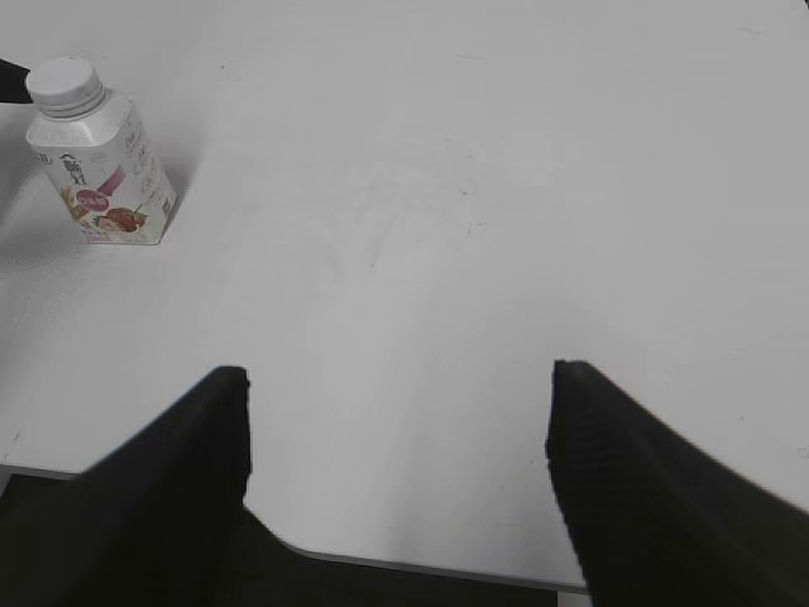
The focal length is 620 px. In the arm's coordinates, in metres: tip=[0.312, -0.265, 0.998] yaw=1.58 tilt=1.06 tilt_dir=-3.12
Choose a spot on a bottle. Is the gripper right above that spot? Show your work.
Bottle: at (101, 159)
Going straight down, the gripper lands at: (407, 605)
Error right in the picture ≈ -0.182 m
Error up in the picture ≈ 0.239 m
Picture right, in the arm's axes = (cos(yaw), sin(yaw)) = (cos(1.58), sin(1.58)) = (-0.009, 1.000)
Picture up, in the arm's axes = (-sin(yaw), cos(yaw)) = (-1.000, -0.009)
Move = error right × picture right + error up × picture up = -0.182 × (-0.009, 1.000) + 0.239 × (-1.000, -0.009) = (-0.237, -0.184) m
Goal = tip + move = (0.312, -0.265) + (-0.237, -0.184) = (0.075, -0.449) m
Length of the move = √((-0.237)² + (-0.184)²) = 0.300 m
Lined up (within 0.02 m)? 0.300 ≥ 0.02, so no
